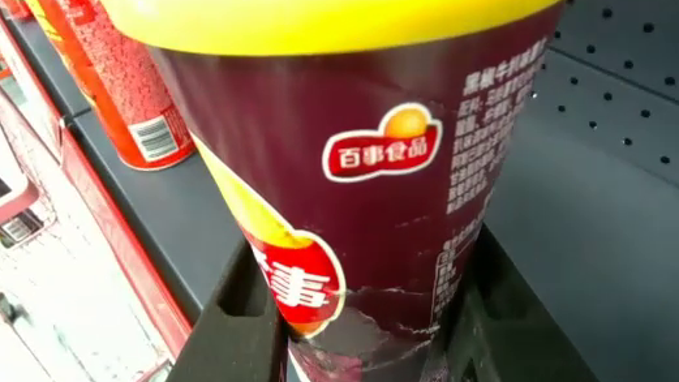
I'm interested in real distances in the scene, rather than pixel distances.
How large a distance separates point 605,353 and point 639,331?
0.025 metres

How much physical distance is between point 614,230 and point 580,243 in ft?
0.087

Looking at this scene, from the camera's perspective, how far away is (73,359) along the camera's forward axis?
117.0cm

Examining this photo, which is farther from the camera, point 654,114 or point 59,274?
point 59,274

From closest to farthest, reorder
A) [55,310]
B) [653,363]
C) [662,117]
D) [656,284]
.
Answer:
[653,363] < [656,284] < [662,117] < [55,310]

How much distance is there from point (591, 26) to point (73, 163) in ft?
1.309

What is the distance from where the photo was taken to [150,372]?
109.6cm

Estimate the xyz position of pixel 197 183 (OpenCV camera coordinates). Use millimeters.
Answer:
(-100, -5, 302)

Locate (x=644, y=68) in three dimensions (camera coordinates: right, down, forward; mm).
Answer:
(193, -77, 280)

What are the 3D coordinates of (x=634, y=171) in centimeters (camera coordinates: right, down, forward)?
(20.8, -1.4, 31.0)

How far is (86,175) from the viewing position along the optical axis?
1.081ft

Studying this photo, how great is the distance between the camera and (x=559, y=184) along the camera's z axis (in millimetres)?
301

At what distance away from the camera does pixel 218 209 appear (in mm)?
286

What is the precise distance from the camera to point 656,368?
0.219 metres

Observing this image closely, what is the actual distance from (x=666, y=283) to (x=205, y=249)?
0.895ft

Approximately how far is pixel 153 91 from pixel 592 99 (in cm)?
30.4

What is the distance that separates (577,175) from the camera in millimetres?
307

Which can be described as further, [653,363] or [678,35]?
[678,35]

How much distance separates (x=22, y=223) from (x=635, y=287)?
0.820 metres

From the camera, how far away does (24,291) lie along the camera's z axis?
51.76 inches

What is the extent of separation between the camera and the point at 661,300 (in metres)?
0.244

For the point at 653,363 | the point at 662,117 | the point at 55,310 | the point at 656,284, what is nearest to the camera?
the point at 653,363

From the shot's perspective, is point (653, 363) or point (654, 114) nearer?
point (653, 363)
